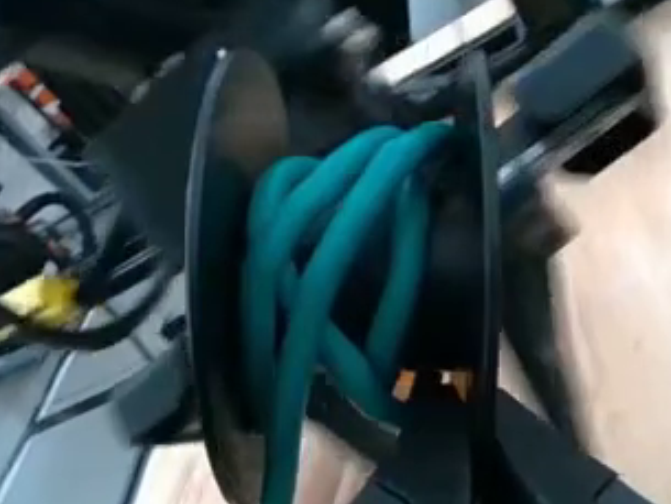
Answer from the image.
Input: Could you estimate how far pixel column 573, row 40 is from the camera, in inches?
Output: About 6.7 inches.
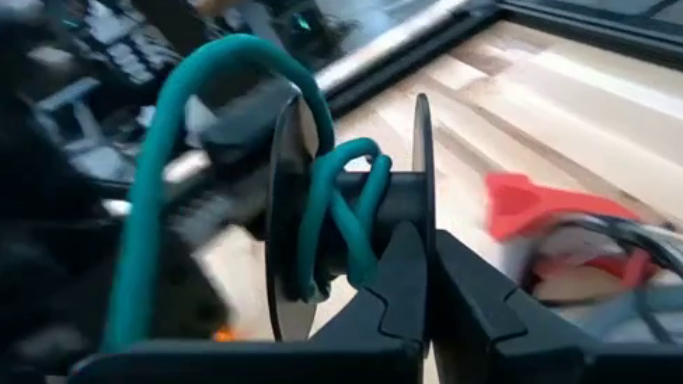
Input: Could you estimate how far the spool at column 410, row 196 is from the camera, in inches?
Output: About 4.5 inches.
